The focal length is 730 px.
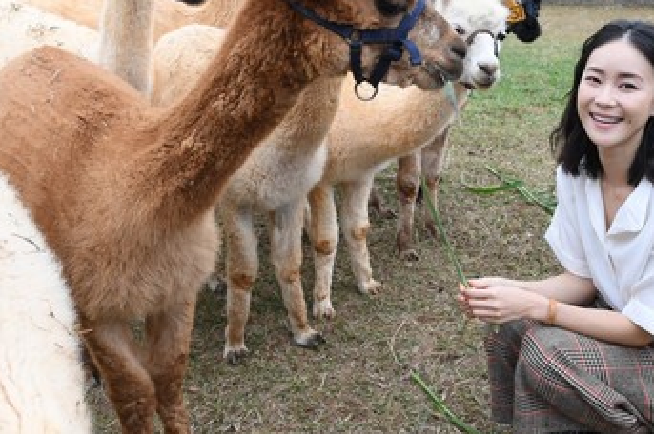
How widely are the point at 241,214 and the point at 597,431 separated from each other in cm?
161

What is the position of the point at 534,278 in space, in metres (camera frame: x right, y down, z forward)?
(1.07, 0.32, 3.67)

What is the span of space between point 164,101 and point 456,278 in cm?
168

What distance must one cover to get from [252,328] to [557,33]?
28.7ft

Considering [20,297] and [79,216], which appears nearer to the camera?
[20,297]

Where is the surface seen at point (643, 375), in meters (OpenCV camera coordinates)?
(0.92, 0.47, 2.05)

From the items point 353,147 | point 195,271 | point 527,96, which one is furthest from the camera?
point 527,96

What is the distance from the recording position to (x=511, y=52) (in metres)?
9.03

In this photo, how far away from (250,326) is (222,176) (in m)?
1.59

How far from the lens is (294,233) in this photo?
3215 millimetres

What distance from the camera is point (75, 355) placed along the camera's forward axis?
167 cm

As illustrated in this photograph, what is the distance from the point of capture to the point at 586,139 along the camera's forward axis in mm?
2213

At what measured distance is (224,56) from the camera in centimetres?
202

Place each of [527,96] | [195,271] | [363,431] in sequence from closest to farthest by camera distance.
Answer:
[195,271]
[363,431]
[527,96]

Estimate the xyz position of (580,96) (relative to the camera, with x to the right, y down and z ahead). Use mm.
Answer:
(745, -356, 2066)

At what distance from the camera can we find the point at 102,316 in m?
2.20

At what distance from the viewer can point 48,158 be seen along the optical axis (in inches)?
93.6

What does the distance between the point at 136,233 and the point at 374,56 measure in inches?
32.4

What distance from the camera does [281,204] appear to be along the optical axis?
9.99 ft

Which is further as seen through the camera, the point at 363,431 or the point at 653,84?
the point at 363,431

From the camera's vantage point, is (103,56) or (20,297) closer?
(20,297)

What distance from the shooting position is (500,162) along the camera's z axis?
17.0 feet

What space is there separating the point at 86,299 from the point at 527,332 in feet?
4.21
